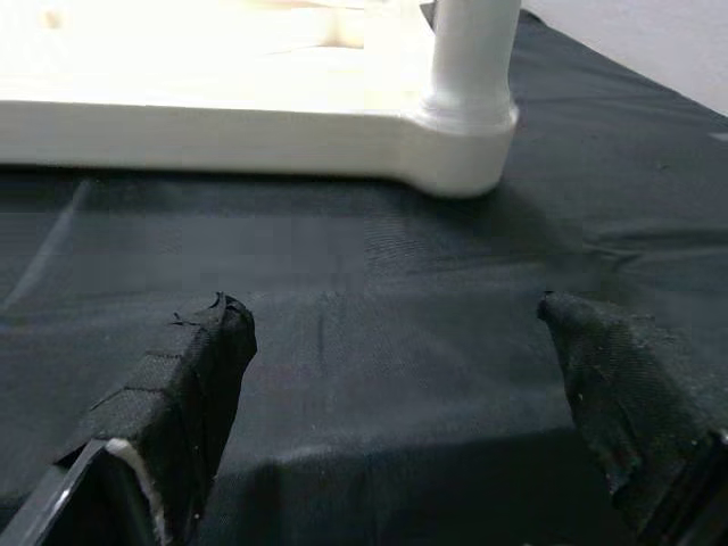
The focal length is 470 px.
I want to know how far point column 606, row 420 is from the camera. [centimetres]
8.0 centimetres
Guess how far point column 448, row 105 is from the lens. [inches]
8.7 inches
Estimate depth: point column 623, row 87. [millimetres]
457 millimetres
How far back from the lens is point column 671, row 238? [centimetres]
24.0 centimetres
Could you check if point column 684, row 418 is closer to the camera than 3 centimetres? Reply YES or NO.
NO
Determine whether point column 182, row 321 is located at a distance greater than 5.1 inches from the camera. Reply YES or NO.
NO
